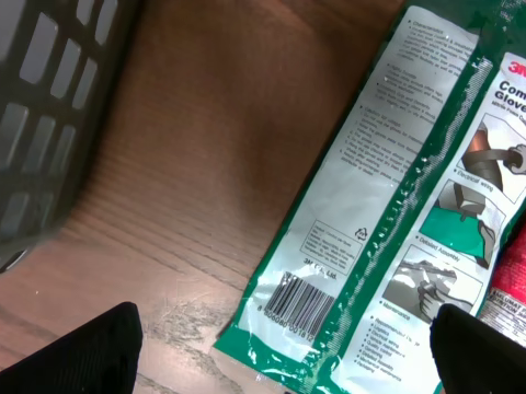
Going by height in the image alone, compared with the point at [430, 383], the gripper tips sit higher.
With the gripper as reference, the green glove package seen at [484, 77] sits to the right.
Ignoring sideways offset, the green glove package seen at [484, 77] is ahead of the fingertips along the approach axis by 16 centimeters.
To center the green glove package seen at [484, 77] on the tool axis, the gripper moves 13 centimeters to the right and 4 centimeters up.
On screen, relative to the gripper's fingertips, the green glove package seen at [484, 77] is higher.
